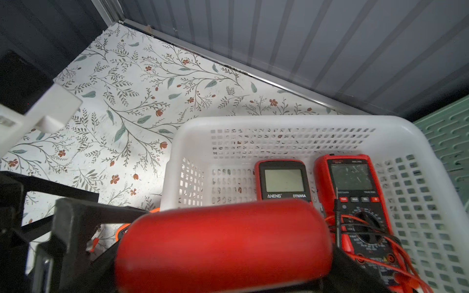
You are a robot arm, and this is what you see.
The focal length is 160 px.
**Question:** depth of the white basket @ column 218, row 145
(Unit: cm) A rough figure will do. Number only.
**Answer:** 28

**Question:** how much left or right till im lined up with the ANENG multimeter @ column 281, row 174
(Unit: cm) A rough figure will do. Number only. Use signs: + is right.
**Answer:** +9

**Question:** Must the jaws be moved left so they line up with the white basket? Answer yes or no.
**Answer:** yes

**Question:** how far till the fingertips are even with the ANENG multimeter @ column 281, row 174
(Unit: cm) A rough figure will do. Number only.
**Answer:** 17

